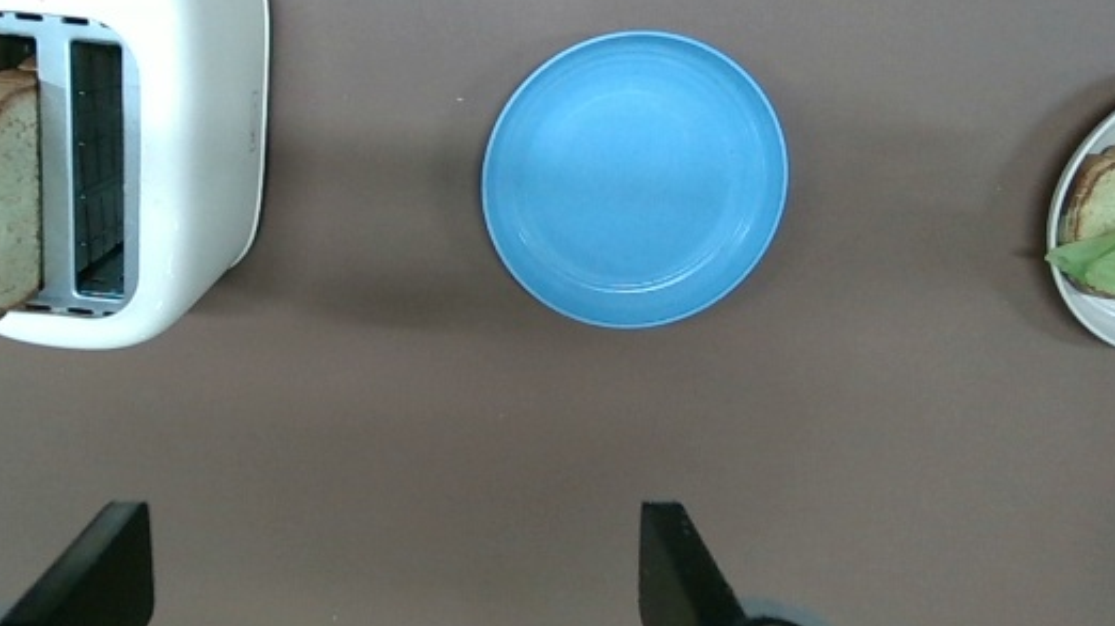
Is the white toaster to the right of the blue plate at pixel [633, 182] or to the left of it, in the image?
left
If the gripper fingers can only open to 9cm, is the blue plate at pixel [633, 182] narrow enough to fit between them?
No
